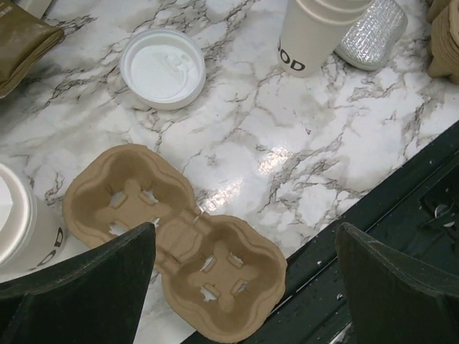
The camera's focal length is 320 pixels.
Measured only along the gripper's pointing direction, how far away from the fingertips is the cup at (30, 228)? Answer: 0.039 m.
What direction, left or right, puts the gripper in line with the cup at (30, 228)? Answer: Left.
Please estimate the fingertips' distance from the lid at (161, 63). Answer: 0.294 m.
